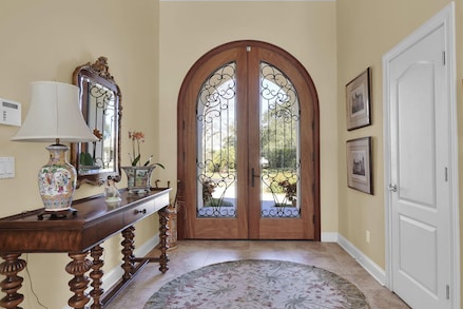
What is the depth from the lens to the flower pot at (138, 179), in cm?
290.2
